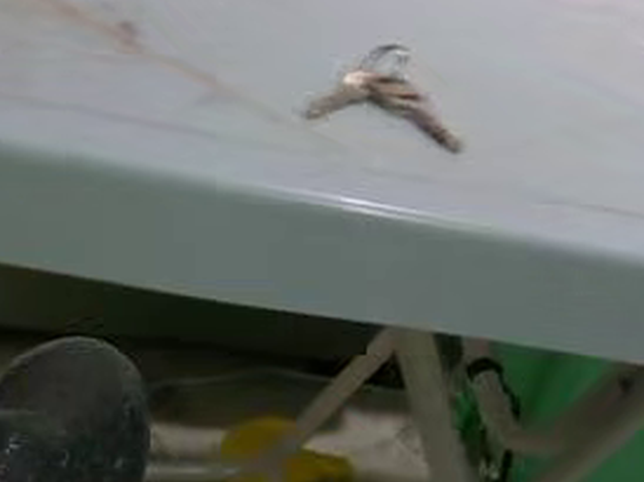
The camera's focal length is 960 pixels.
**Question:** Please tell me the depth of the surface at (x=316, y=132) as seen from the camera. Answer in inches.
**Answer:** 13.4 inches

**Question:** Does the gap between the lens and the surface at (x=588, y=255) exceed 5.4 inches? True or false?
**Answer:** True

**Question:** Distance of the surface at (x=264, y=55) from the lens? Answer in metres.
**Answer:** 0.403 metres

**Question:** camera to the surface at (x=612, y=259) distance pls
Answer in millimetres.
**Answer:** 310 millimetres

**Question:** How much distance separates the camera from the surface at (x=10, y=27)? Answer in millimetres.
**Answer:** 366 millimetres

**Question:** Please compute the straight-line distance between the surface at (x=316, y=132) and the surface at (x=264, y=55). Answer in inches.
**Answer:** 3.0 inches

